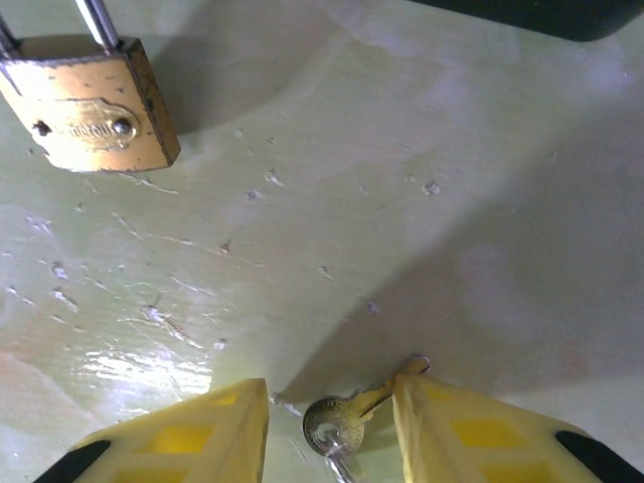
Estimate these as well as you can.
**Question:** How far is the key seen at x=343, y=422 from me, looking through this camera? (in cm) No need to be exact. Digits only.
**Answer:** 9

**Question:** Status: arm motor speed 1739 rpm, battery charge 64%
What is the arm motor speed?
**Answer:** 1739 rpm

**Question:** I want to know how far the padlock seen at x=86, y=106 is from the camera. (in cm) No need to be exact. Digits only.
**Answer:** 8

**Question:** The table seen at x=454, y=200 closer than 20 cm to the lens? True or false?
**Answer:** true

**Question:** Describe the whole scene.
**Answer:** A worn, pale green surface with scratches and chips fills most of the view. A brass padlock sits at the upper left, and a key lies at the bottom between two yellow gripper fingers. Part of a dark object shows at the top right, and shadows fall across the surface.

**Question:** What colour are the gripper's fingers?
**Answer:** Yellow

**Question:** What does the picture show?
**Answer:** A gripper with two fingers is positioned around a key on a scuffed surface, with a padlock nearby.

